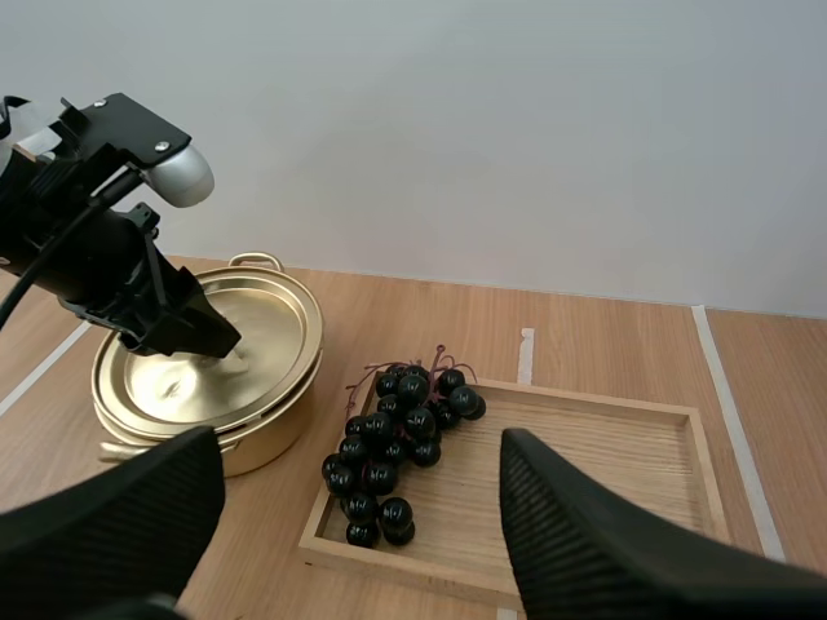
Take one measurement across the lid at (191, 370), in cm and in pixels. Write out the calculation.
True size ≈ 16.4 cm
Endpoints: (114, 422), (309, 292)
Size in the image = sqrt((309 - 114)^2 + (422 - 292)^2) = 234 px
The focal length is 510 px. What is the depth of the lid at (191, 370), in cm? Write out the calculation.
Distance from the camera = focal length * true size / size in the image = 510 * 16.4 / 234 = 35.7 cm
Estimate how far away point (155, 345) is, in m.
0.296
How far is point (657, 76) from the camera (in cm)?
36.5
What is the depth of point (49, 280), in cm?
26.3
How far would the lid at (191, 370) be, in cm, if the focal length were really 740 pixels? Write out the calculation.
Distance from the camera = focal length * true size / size in the image = 740 * 16.4 / 234 = 51.9 cm
